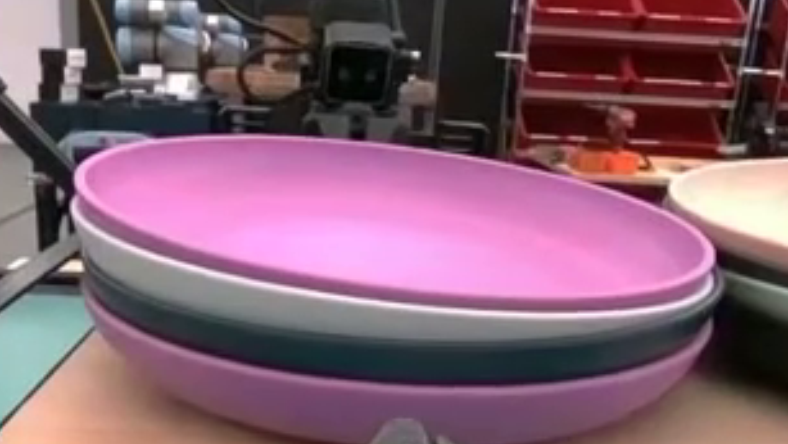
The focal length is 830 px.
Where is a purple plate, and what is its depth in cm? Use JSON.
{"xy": [373, 222], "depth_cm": 31.8}
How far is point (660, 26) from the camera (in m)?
3.556
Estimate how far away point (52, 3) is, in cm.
423.7
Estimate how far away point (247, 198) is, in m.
0.304
